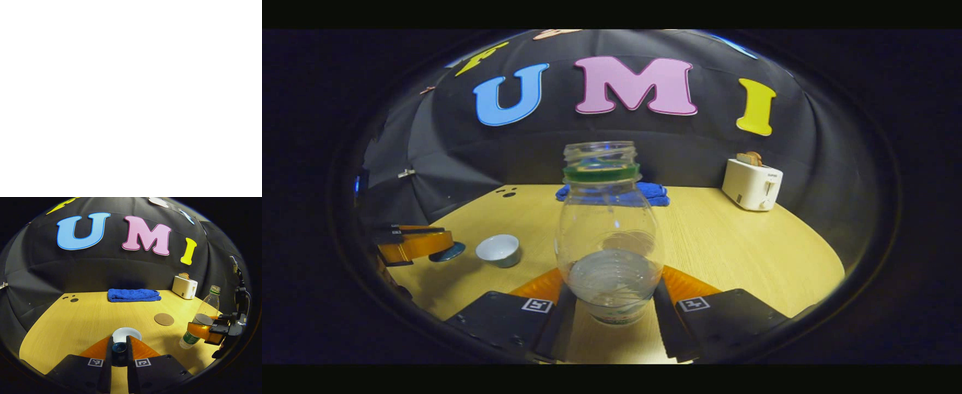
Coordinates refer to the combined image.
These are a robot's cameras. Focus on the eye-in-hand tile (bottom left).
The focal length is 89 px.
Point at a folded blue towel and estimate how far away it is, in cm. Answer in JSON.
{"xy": [134, 294], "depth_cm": 60.5}
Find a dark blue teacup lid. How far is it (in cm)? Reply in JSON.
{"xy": [119, 347], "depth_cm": 10.6}
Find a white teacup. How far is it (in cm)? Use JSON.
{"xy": [126, 333], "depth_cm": 24.9}
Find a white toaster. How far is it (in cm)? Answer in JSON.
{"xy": [184, 287], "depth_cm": 52.0}
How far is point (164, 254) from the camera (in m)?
0.505
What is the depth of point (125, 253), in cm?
48.9
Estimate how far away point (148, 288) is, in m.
0.685
